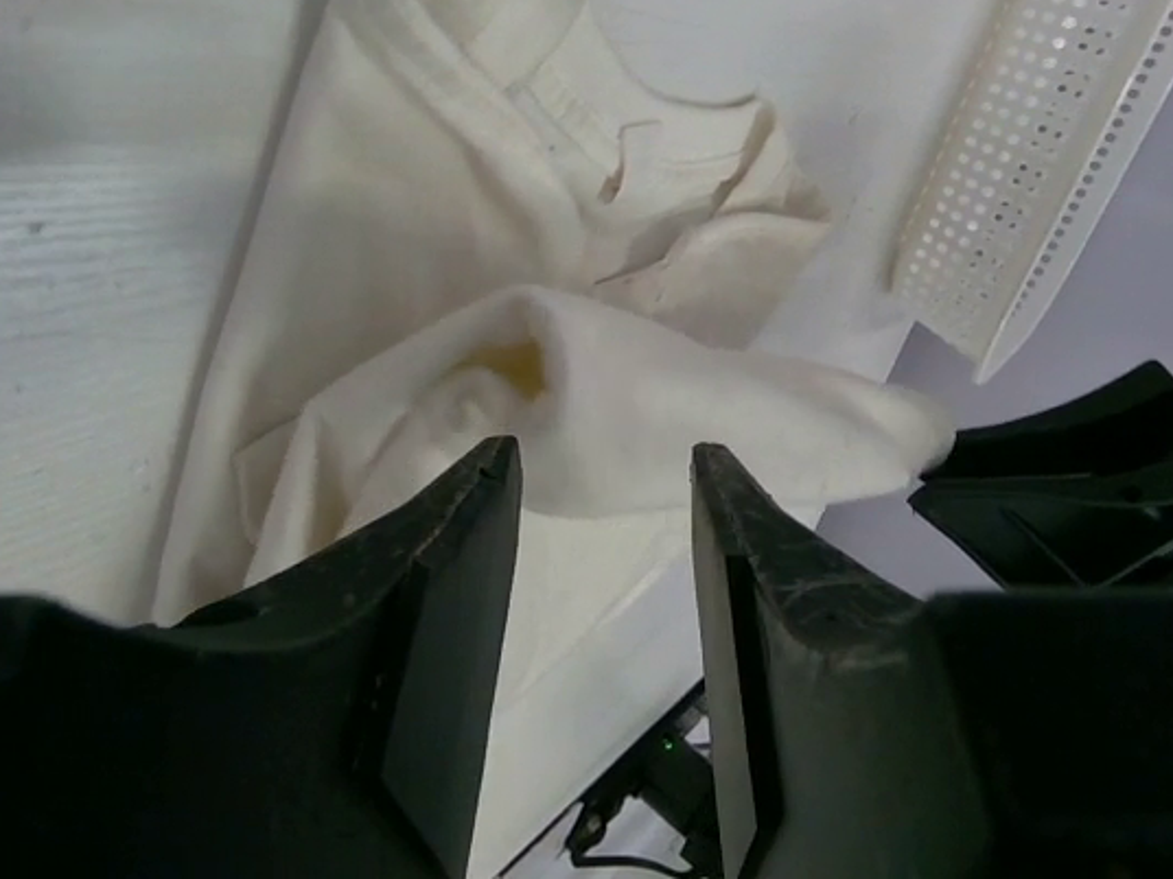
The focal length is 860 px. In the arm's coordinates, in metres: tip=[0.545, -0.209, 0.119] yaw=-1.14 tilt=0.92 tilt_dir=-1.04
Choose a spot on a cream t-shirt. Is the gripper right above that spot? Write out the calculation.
Cream t-shirt: at (454, 158)
Where the gripper would land: (288, 263)
Offset right in the image ≈ 0.049 m
Offset up in the image ≈ 0.002 m
Image right, in the arm's axes = (cos(yaw), sin(yaw)) = (cos(-1.14), sin(-1.14)) = (0.418, -0.909)
Image up, in the arm's axes = (-sin(yaw), cos(yaw)) = (0.909, 0.418)
Move = offset right × image right + offset up × image up = 0.049 × (0.418, -0.909) + 0.002 × (0.909, 0.418) = (0.022, -0.044) m
New position = tip + move = (0.545, -0.209) + (0.022, -0.044) = (0.567, -0.253) m
Length of the move = √(0.022² + (-0.044)²) = 0.049 m
Lined up (within 0.02 m)? 0.049 ≥ 0.02, so no
